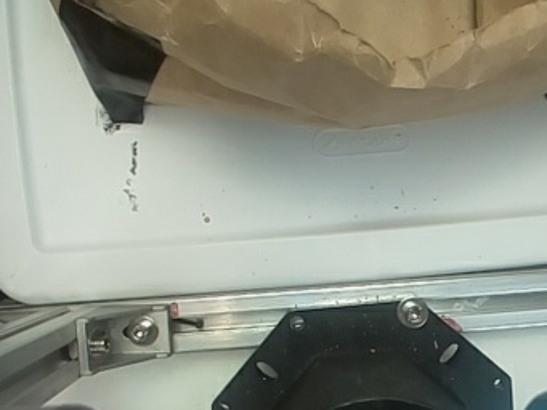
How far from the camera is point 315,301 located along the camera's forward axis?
0.29 meters

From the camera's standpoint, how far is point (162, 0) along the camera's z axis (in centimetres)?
16.2

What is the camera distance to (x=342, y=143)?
0.938 feet

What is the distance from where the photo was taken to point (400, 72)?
0.15 meters

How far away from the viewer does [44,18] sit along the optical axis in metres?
0.30

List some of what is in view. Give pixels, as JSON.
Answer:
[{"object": "aluminium rail", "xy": [448, 309]}]
